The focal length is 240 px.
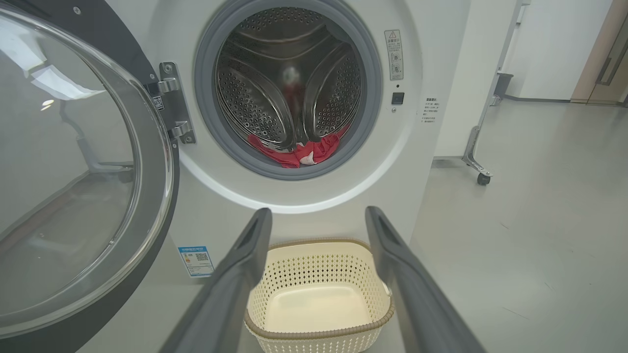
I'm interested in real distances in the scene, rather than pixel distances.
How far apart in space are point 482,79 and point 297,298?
3.748 feet

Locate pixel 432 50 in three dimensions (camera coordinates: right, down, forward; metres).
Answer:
(0.200, -0.235, 0.402)

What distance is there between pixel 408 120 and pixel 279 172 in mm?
283

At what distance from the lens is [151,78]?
35.7 cm

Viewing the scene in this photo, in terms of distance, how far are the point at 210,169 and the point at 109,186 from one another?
0.702 feet

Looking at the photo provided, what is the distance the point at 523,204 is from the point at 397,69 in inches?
37.94

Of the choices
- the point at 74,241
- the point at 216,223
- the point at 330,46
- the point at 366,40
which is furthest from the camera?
the point at 216,223

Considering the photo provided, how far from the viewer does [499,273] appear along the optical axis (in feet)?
2.25

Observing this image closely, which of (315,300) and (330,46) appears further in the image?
(315,300)

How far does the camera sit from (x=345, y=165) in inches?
20.80

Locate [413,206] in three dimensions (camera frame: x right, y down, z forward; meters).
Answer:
(0.236, 0.044, 0.576)

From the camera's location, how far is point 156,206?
295mm

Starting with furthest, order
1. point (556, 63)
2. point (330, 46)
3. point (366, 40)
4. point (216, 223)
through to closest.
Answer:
1. point (556, 63)
2. point (216, 223)
3. point (330, 46)
4. point (366, 40)

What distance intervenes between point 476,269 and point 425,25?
667 millimetres

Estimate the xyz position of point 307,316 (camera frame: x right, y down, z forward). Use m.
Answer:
(-0.018, 0.305, 0.570)

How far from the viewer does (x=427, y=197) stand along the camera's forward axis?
1031mm

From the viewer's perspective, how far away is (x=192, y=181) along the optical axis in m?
0.49

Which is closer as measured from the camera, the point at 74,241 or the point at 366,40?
the point at 74,241

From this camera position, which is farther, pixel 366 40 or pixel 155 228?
pixel 366 40

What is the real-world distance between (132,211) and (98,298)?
115 mm

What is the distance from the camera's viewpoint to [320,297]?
614mm

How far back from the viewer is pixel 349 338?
1.373 feet

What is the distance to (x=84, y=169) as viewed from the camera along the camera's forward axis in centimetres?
28.1
